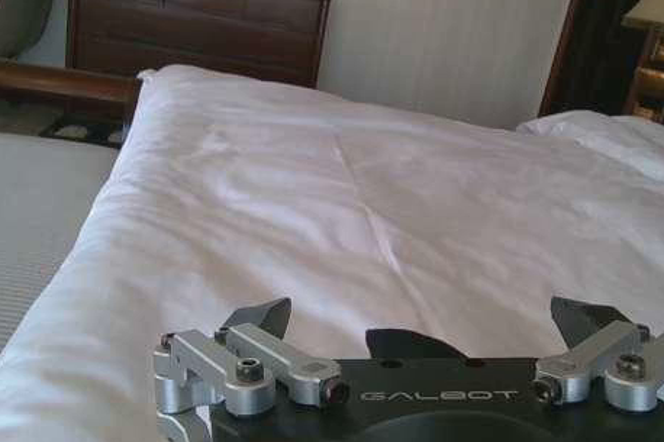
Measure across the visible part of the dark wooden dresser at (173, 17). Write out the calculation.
Actual span ≈ 113.2 cm
Endpoints: (70, 3), (322, 39)
Span in pixels = √((322 − 70)² + (39 − 3)²) = 255 px
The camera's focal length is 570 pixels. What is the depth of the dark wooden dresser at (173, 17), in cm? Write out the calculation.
Distance from the camera = focal length × actual span ÷ span in pixels = 570 × 113.2 ÷ 255 = 253.0 cm
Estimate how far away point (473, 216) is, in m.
0.77
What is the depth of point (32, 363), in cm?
35.8
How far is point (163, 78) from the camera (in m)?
1.28
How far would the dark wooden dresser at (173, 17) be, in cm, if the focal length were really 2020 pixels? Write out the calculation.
Distance from the camera = focal length × actual span ÷ span in pixels = 2020 × 113.2 ÷ 255 = 896.7 cm
